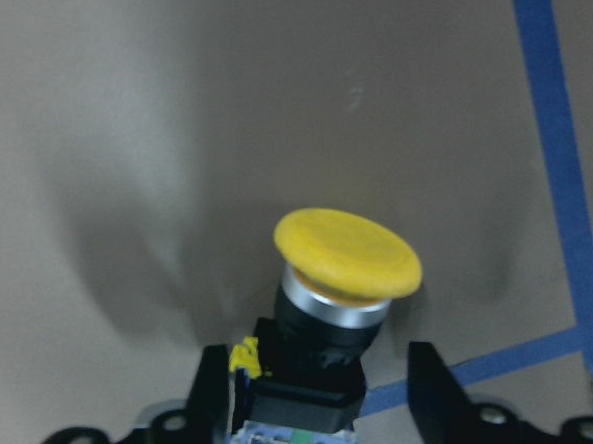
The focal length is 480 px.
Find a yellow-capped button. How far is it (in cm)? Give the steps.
Location: (351, 257)
Edges: (275, 227), (419, 285)
Size in pixels = sqrt((419 - 275)^2 + (285 - 227)^2) = 155 px
Real size: about 4.3 cm
Depth = focal length * real size / size in pixels = 480 * 4.3 / 155 = 13.3 cm
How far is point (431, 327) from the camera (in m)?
0.159
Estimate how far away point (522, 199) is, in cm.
14.7
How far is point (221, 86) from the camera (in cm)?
13.3
